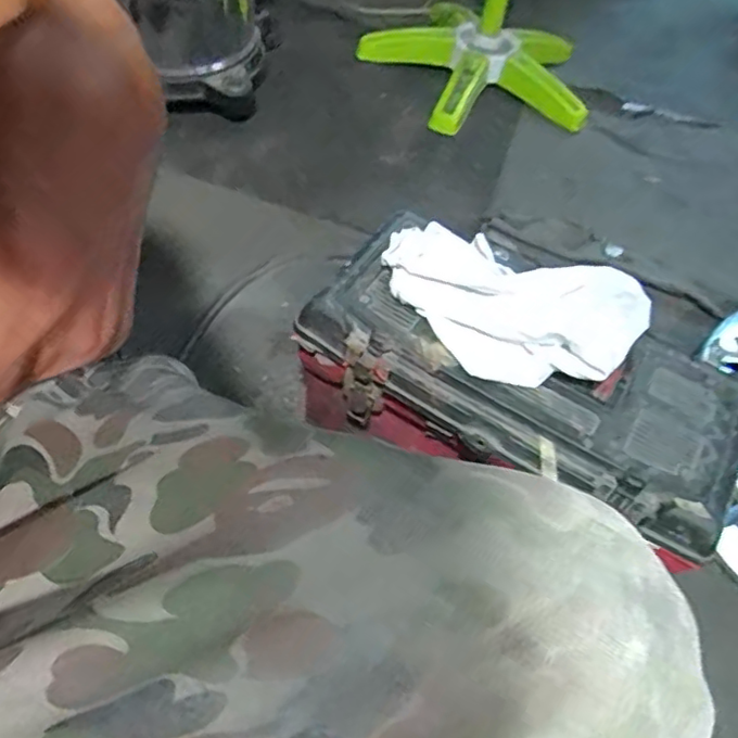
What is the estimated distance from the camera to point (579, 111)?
1.243 meters

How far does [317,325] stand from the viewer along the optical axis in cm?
61.4

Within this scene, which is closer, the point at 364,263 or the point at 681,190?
the point at 364,263

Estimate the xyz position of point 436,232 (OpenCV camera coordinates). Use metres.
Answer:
(0.069, -0.139, 0.671)

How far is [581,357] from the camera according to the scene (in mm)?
573

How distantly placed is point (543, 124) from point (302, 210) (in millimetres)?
570

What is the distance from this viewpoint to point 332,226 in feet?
3.151

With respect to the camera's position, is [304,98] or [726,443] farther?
[304,98]

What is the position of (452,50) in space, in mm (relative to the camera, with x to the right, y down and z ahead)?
(158, -607, 1261)

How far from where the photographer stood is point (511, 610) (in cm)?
17.2

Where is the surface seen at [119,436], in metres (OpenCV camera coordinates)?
(-0.099, 0.027, 0.259)

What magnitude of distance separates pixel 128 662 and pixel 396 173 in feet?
3.340

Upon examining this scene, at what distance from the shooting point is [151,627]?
173 mm

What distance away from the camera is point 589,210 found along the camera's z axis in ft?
3.394

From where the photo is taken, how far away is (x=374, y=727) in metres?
0.159

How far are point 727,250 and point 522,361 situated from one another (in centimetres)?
73.6

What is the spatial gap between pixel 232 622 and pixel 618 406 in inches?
18.83

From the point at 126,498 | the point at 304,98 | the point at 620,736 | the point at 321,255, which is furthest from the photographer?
the point at 304,98

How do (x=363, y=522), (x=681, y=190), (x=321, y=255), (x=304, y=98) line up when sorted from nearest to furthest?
(x=363, y=522), (x=321, y=255), (x=681, y=190), (x=304, y=98)

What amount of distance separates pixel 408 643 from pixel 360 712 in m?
0.021

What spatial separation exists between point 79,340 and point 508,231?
0.910 m

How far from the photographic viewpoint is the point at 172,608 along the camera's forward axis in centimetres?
17.7

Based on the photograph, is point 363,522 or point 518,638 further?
point 363,522
